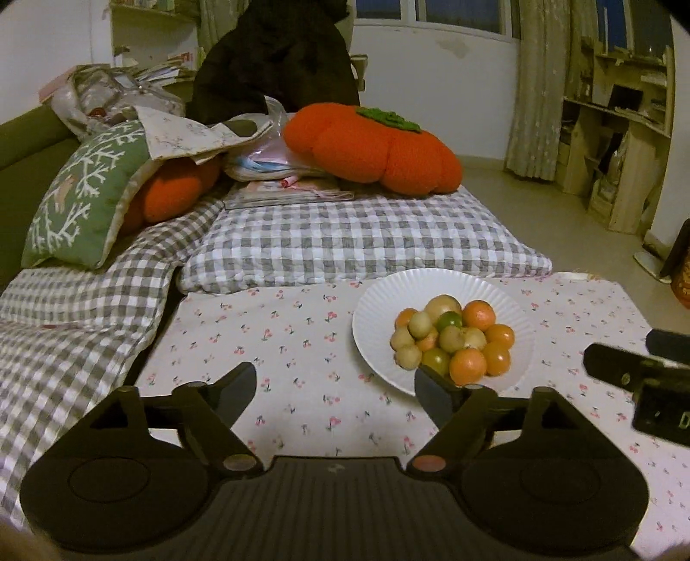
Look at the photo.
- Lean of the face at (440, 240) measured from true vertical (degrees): 57
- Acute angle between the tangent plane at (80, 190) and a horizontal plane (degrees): 39
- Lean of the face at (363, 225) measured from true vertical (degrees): 81
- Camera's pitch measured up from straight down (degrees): 53
